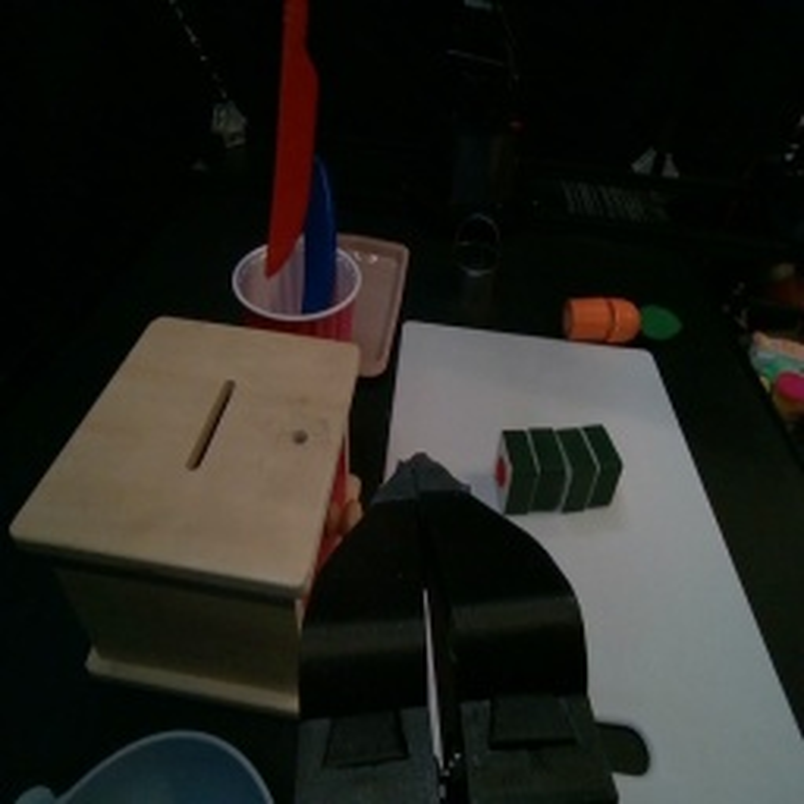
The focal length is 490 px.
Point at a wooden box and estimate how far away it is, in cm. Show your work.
Pixel: (190, 475)
Endpoints: (42, 478), (323, 529)
Apparent size = √((323 - 42)² + (529 - 478)²) = 286 px
Real size ≈ 15.5 cm
Depth = focal length × real size / apparent size = 490 × 15.5 / 286 = 26.6 cm
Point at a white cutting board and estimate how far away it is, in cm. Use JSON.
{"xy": [645, 582], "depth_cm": 36.7}
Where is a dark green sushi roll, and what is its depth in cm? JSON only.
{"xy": [560, 469], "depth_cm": 36.8}
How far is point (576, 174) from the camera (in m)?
0.80
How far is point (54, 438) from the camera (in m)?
0.43
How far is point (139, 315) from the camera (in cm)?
54.4
